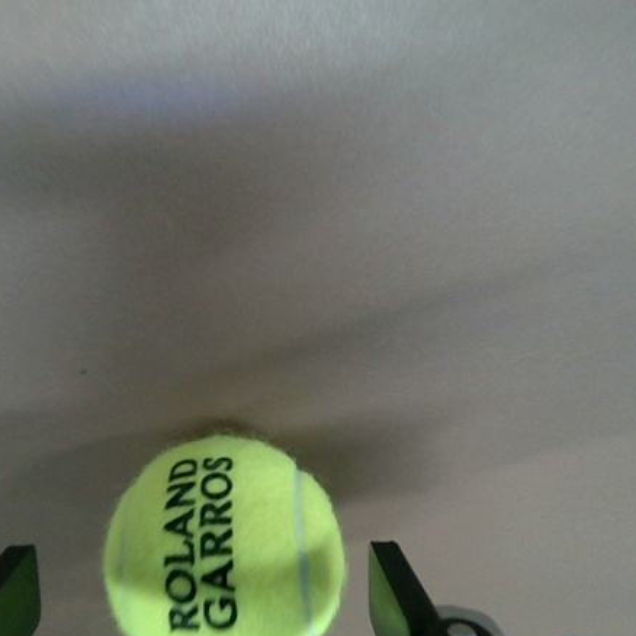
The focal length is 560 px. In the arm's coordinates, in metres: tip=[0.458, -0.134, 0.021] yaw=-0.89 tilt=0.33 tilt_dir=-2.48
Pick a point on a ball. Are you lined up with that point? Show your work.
Ball: at (224, 558)
Spot straight below the gripper: (204, 555)
Error right in the image: about 0.007 m
Error up in the image: about 0.019 m
Image right, in the arm's axes = (cos(yaw), sin(yaw)) = (cos(-0.89), sin(-0.89)) = (0.629, -0.777)
Image up, in the arm's axes = (-sin(yaw), cos(yaw)) = (0.777, 0.629)
Move = error right * image right + error up * image up = 0.007 * (0.629, -0.777) + 0.019 * (0.777, 0.629) = (0.019, 0.007) m
Goal = tip + move = (0.458, -0.134) + (0.019, 0.007) = (0.477, -0.127) m
Length of the move = sqrt(0.019^2 + 0.007^2) = 0.02025 m
Lined up (within 0.02 m)? 0.02025 >= 0.02, so no
